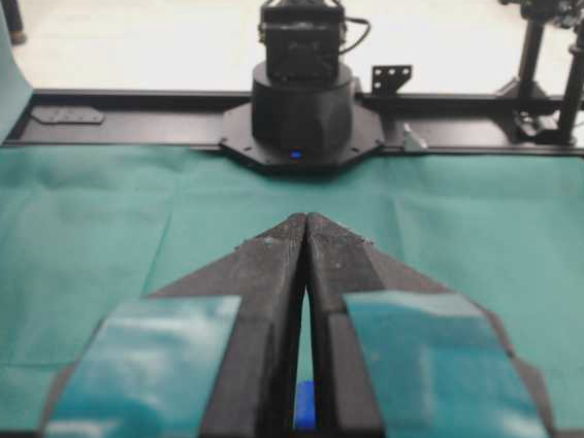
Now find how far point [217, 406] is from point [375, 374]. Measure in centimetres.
Measured point to point, point [375, 374] and point [217, 406] are 2.1 centimetres apart.

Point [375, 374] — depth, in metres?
The estimated depth of point [375, 374] from the camera is 0.089 metres.

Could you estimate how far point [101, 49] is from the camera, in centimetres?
Along the camera's viewing axis, point [101, 49] is 310.1 centimetres out.

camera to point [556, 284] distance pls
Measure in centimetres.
The distance between the lens and point [556, 284] is 57.6 centimetres.

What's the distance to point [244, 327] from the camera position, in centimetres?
Along the camera's viewing axis, point [244, 327] is 9.2 centimetres out.

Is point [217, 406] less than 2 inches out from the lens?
No.

